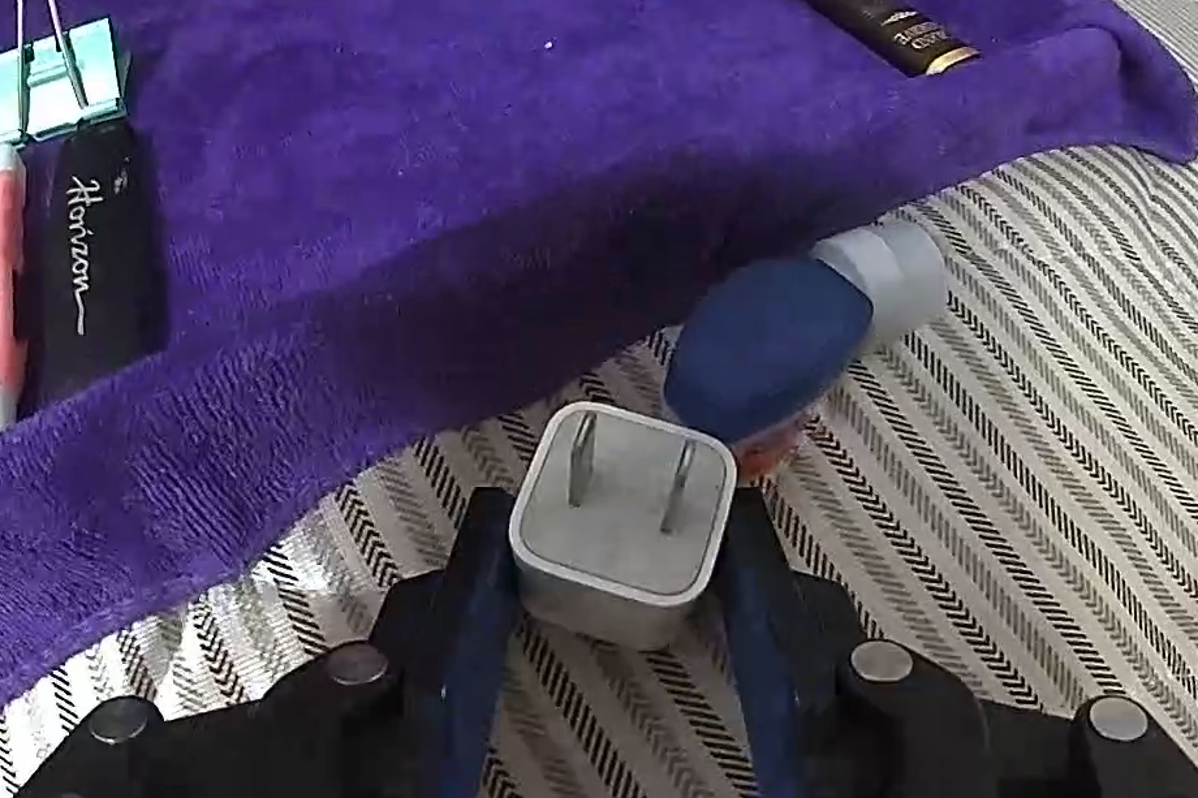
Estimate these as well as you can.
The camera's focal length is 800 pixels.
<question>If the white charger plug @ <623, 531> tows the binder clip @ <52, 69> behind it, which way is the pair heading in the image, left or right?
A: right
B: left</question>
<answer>A</answer>
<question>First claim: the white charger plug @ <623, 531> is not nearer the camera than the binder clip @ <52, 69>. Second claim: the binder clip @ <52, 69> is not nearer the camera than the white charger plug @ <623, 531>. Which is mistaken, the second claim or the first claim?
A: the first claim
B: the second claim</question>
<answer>A</answer>
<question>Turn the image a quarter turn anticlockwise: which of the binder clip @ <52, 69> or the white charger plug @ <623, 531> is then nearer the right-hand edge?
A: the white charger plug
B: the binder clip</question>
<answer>A</answer>
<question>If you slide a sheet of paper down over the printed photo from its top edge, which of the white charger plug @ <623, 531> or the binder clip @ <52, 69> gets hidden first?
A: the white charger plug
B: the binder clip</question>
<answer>B</answer>
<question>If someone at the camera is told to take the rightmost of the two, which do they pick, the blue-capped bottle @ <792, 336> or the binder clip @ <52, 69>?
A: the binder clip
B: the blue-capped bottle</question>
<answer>B</answer>
